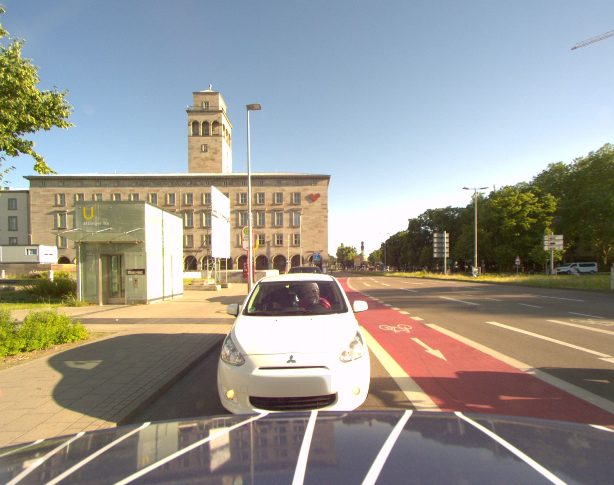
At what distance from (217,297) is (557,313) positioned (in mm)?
14421

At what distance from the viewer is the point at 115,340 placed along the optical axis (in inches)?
251

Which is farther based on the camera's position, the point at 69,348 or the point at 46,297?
the point at 46,297

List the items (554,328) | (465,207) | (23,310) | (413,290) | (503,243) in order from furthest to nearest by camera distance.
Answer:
(465,207) > (503,243) > (413,290) > (23,310) > (554,328)

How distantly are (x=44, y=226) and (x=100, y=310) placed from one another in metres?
63.9

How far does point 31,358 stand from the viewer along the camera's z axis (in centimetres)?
484

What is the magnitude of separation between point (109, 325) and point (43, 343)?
2846 mm

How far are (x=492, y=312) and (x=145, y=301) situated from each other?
13030 mm

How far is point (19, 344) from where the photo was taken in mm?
4795

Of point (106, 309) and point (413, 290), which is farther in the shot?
point (413, 290)

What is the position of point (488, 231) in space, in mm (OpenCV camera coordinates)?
(36696, -2142, 55555)

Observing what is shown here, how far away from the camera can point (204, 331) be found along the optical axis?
711 cm

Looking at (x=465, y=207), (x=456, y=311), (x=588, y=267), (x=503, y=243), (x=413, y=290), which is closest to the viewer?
(x=456, y=311)

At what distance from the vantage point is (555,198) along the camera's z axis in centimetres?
5219

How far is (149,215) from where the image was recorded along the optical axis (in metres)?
11.9

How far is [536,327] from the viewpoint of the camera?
676 cm

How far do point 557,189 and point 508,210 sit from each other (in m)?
21.2

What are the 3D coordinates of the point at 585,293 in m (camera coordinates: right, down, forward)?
(13.53, 2.45, 12.93)

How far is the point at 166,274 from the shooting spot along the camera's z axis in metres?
13.2

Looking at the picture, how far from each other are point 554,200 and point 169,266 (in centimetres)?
6326

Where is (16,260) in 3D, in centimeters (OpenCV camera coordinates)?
(-4596, 307, 4565)

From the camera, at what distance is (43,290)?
1359 centimetres

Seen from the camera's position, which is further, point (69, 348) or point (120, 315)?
point (120, 315)
